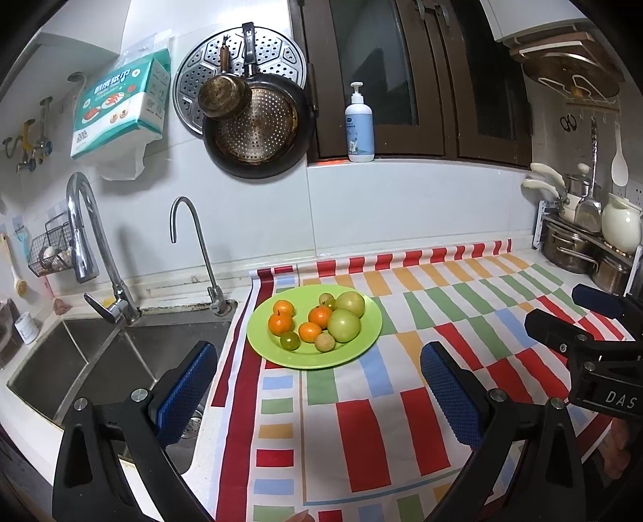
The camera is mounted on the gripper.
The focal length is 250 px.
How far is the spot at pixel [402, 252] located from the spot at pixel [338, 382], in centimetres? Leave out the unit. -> 36.2
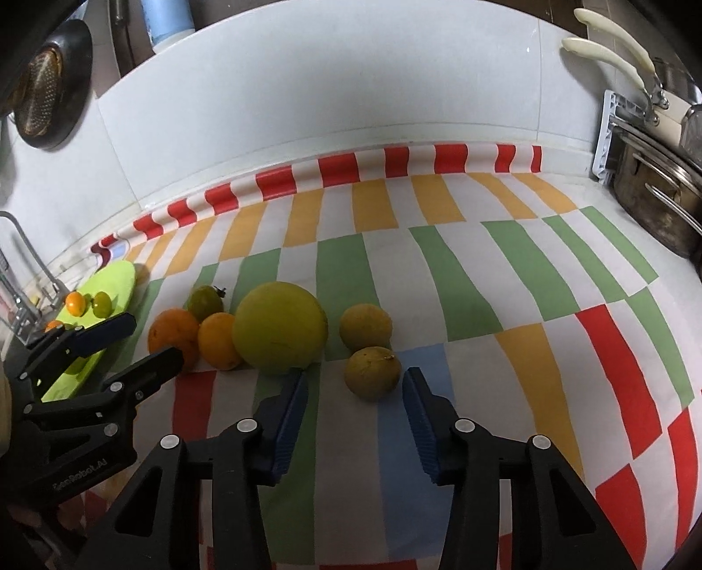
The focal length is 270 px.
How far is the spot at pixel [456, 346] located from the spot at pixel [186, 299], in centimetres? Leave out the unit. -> 21.6
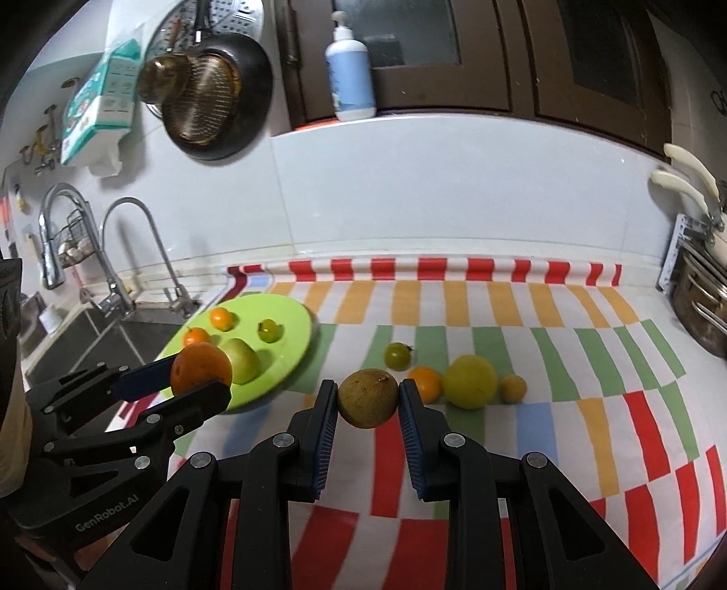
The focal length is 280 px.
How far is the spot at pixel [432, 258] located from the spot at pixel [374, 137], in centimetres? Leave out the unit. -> 19.5
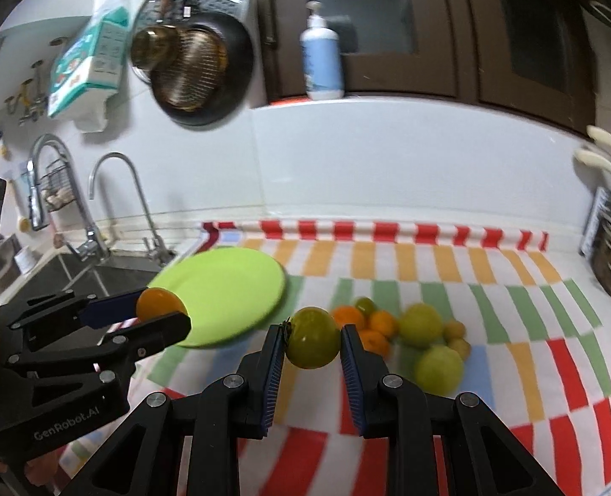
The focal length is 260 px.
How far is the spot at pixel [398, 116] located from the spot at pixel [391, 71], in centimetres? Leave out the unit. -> 11.1
